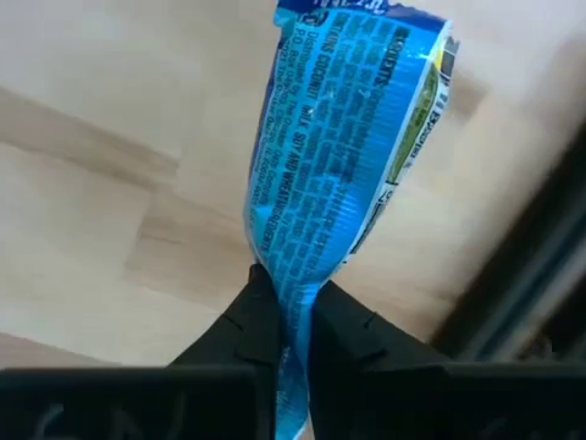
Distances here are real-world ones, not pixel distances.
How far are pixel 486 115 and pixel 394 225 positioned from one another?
0.185ft

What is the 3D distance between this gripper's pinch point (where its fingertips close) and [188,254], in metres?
0.068

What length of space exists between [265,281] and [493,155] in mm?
128

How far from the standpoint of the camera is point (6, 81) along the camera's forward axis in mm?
126

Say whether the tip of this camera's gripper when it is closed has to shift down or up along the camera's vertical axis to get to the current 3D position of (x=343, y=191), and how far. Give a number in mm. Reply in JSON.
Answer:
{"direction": "up", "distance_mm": 24}

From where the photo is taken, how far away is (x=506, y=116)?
0.168m

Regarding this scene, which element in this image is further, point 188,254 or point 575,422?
point 188,254

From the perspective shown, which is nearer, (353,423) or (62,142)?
(353,423)

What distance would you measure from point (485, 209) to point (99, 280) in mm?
168

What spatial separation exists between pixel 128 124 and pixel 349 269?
109 millimetres

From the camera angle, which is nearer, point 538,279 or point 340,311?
point 340,311

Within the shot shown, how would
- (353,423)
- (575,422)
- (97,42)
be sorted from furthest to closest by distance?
(97,42), (353,423), (575,422)

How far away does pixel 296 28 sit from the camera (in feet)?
0.236

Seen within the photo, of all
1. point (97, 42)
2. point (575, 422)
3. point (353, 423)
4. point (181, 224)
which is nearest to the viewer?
point (575, 422)

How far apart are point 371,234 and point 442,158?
4.2cm

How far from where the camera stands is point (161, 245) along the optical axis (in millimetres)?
158

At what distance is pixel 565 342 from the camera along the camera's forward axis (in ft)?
0.686

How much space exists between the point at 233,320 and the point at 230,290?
10.2 centimetres

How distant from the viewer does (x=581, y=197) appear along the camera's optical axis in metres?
0.171

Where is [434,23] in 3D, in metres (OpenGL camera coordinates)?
(0.023, 0.032, -0.066)

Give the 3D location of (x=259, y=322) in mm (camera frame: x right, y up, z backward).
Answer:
(-6, -18, -71)

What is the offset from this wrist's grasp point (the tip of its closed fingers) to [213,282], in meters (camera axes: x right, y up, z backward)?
(-0.035, -0.009, -0.059)

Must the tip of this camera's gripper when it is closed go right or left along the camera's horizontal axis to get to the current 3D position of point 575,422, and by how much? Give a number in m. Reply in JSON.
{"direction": "right", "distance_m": 0.026}

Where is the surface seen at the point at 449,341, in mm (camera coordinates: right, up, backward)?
(75, -59, -199)

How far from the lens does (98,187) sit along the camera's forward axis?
0.145 meters

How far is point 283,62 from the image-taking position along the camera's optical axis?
7.4cm

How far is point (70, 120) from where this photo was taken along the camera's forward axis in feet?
0.441
